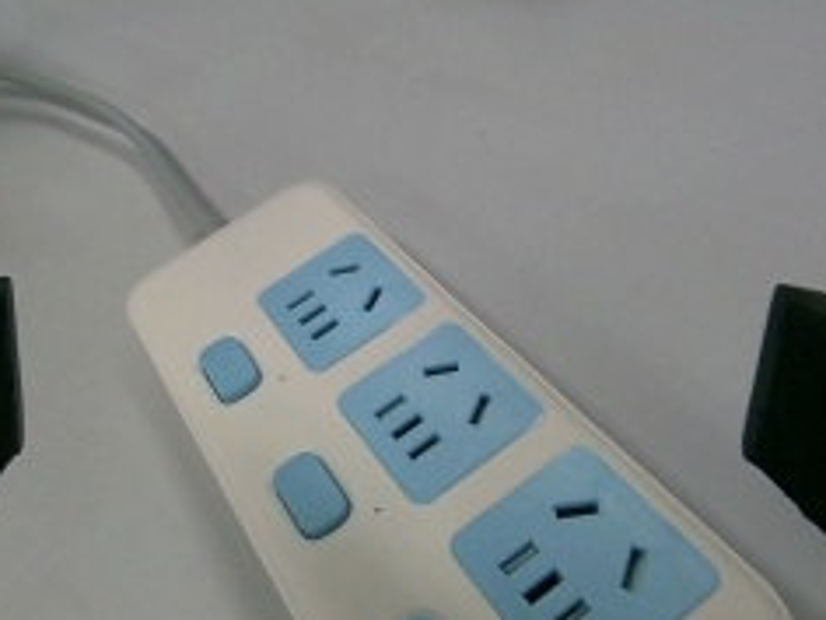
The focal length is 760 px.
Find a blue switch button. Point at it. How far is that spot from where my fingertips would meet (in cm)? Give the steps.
Where the fingertips would meet: at (363, 289), depth ≈ 11.2 cm
Blue switch button: at (306, 485), depth ≈ 16.0 cm
Ahead = object depth − fingertip depth = 16.0 − 11.2 = 4.8 cm
Right of the fingertips ≈ -0.8 cm
Down from the fingertips ≈ 4.4 cm
Distance = √(ahead² + right² + down²) = √(4.8² + (-0.8)² + 4.4²) = 6.6 cm
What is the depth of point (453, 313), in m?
0.18
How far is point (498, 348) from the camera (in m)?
0.17
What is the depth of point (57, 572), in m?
0.20
